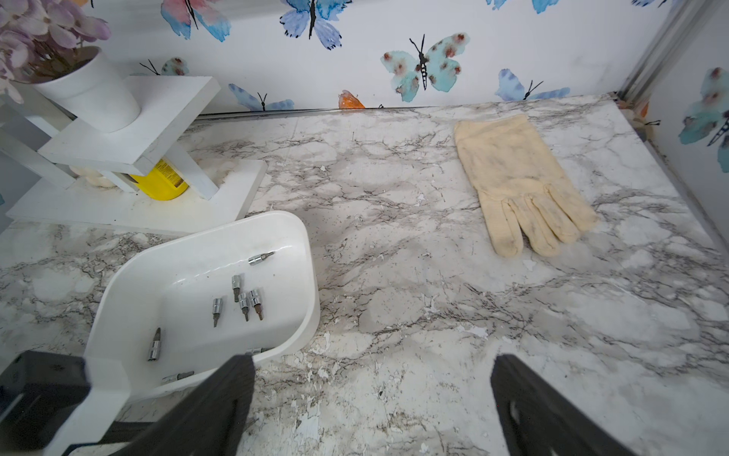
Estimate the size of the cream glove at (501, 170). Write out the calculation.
True size ~ 24.1 cm
Edge pixels: (466, 121), (559, 251)
Size in pixels = sqrt((559 - 466)**2 + (251 - 121)**2) = 160 px
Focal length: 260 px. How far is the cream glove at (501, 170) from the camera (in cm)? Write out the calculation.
Depth = focal length * true size / size in pixels = 260 * 24.1 / 160 = 39.2 cm
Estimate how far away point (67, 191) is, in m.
0.47
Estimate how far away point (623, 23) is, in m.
0.40
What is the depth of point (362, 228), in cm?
37.8
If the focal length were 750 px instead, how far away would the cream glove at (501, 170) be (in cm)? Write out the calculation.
Depth = focal length * true size / size in pixels = 750 * 24.1 / 160 = 113.0 cm
